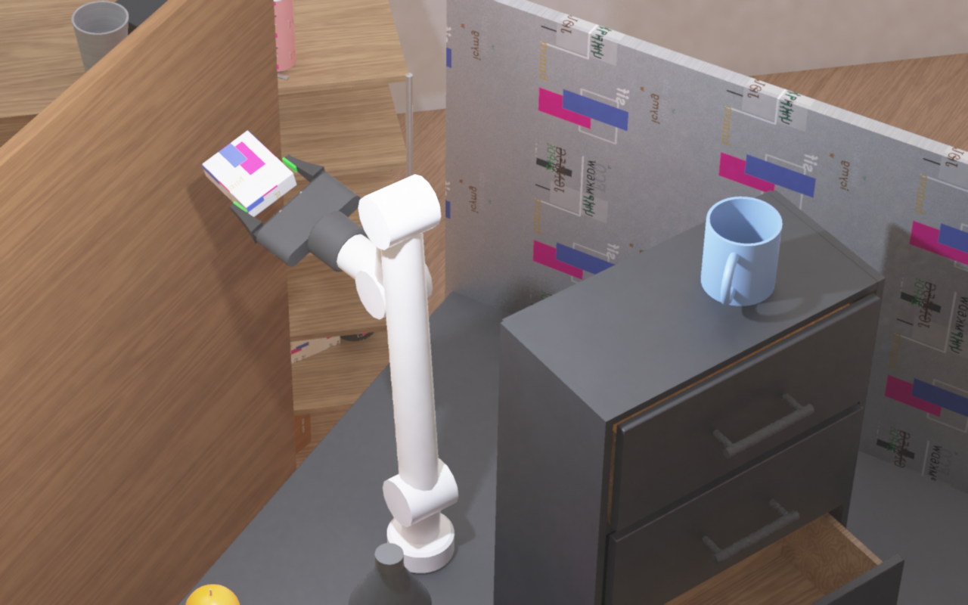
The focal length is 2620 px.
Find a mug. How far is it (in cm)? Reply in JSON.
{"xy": [741, 251], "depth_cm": 267.3}
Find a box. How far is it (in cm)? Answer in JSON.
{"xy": [249, 174], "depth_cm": 309.1}
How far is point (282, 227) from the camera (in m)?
3.044
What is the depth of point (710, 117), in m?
3.058
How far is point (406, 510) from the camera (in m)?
3.030
